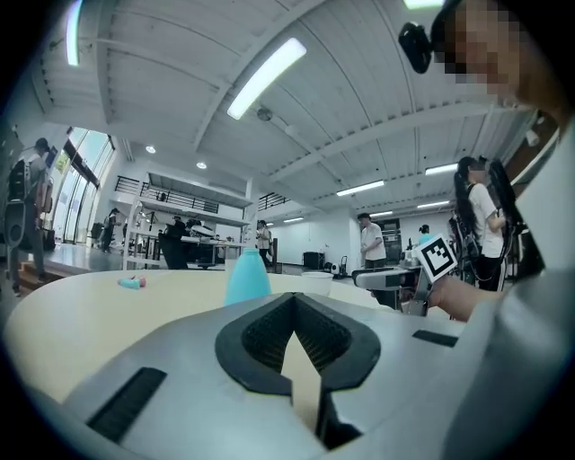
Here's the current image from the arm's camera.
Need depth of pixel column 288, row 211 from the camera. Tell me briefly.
Close to 534 cm.
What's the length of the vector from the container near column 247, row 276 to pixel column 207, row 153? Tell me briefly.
About 319 cm, straight-line.
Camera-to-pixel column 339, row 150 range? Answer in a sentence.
I'd say 223 cm.
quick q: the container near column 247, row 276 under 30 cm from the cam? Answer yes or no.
Yes
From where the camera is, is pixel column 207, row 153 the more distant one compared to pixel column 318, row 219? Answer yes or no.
No
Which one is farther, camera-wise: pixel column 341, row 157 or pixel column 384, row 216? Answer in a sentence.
Pixel column 384, row 216 is the farther one.
